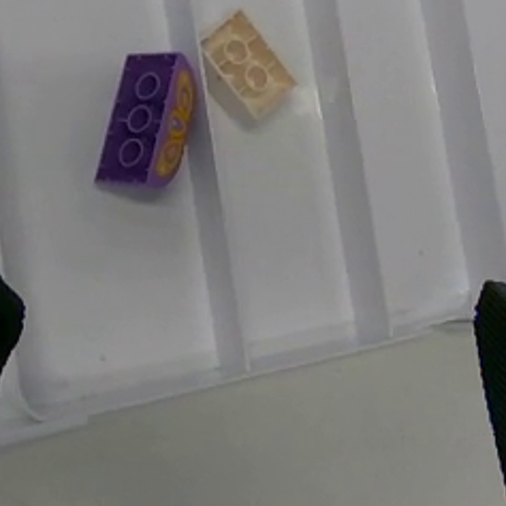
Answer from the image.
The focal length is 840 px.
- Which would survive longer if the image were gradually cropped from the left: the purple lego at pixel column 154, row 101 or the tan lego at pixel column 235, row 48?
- the tan lego
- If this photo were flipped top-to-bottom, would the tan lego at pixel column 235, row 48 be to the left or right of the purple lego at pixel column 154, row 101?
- right
